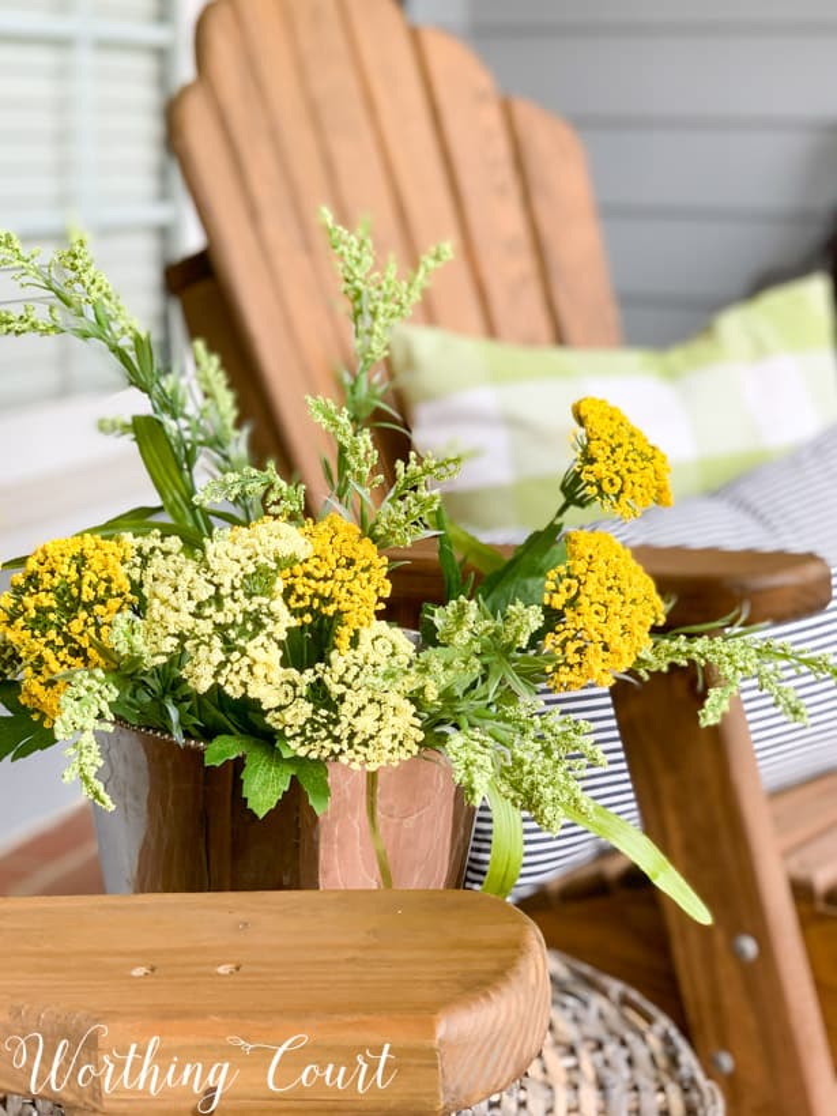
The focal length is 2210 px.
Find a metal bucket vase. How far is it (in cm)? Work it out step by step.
Position in the image: (278, 845)
Endpoints: (95, 815), (468, 837)
Span in the image = sqrt((468 - 95)^2 + (837 - 815)^2) = 374 px
Physical span: about 18.9 cm
Distance from the camera = focal length * physical span / span in the image = 2210 * 18.9 / 374 = 111.7 cm
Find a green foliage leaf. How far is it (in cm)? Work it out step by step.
Position in the image: (643, 858)
Endpoints: (565, 810), (711, 917)
Span in the image = sqrt((711 - 565)^2 + (917 - 810)^2) = 181 px
Physical span: about 9.1 cm
Distance from the camera = focal length * physical span / span in the image = 2210 * 9.1 / 181 = 111.1 cm
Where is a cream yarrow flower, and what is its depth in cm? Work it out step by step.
Position in the image: (222, 606)
Endpoints: (183, 674), (272, 519)
Span in the image = sqrt((272 - 183)^2 + (674 - 519)^2) = 179 px
Physical span: about 8.4 cm
Distance from the camera = focal length * physical span / span in the image = 2210 * 8.4 / 179 = 103.7 cm
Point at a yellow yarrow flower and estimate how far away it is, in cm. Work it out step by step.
Position in the image: (598, 611)
Endpoints: (585, 685), (609, 535)
Span in the image = sqrt((609 - 585)^2 + (685 - 535)^2) = 152 px
Physical span: about 7.4 cm
Distance from the camera = focal length * physical span / span in the image = 2210 * 7.4 / 152 = 107.6 cm
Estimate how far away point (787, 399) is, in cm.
223.6
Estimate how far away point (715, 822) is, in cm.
140.0
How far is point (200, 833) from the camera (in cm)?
111.7
